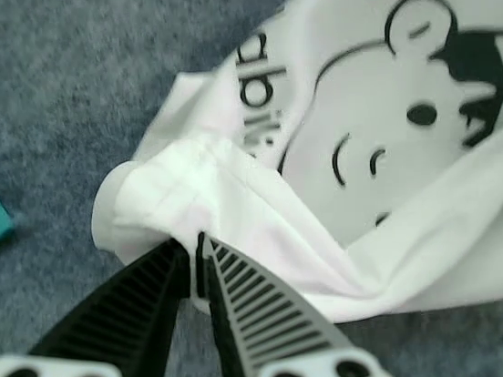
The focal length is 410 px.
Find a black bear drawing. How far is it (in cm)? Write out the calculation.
Pixel: (422, 115)
Opposite edges: (351, 46), (449, 166)
Size in the image = √((449 - 351)² + (166 - 46)²) = 155 px
True size ≈ 6.3 cm
Depth = focal length · true size / size in the image = 410 · 6.3 / 155 = 16.7 cm
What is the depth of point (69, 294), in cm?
17.7
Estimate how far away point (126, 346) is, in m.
0.087
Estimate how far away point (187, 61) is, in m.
0.183
